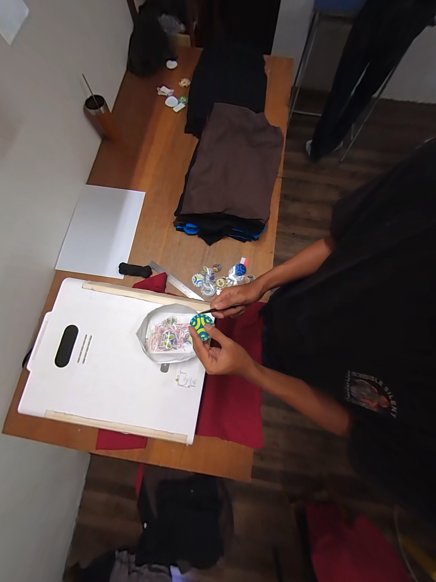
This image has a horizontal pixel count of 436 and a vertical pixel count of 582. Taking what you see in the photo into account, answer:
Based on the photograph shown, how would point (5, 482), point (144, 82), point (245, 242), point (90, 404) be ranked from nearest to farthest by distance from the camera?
point (90, 404), point (245, 242), point (144, 82), point (5, 482)

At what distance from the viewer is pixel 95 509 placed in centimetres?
130.4

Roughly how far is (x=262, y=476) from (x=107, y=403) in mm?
1374

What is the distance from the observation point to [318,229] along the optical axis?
1.71 metres

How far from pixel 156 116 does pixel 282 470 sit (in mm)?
2294

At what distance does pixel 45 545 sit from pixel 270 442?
5.035 feet

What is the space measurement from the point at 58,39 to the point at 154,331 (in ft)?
4.37

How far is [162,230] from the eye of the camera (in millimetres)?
835

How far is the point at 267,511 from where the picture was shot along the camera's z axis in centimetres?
122.9

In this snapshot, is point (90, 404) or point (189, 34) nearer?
point (90, 404)

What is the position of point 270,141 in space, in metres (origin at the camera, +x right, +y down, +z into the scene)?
(0.227, -0.650, 0.826)

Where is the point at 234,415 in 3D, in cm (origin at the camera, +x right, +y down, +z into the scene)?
(5.8, 44.9, 68.2)

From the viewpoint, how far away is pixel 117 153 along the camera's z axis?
0.93 m

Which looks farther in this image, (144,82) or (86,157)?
(144,82)

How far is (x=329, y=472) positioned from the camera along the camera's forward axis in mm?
1304

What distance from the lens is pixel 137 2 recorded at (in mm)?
980

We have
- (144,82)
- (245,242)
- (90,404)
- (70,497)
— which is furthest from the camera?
(70,497)

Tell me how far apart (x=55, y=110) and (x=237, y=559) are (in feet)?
8.37

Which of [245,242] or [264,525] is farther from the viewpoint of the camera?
[264,525]

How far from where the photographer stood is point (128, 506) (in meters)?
1.30

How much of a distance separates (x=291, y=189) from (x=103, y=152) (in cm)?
156.7

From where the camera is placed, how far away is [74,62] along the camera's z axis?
2.979 feet

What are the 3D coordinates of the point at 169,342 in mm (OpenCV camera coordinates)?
(-145, 153, 562)
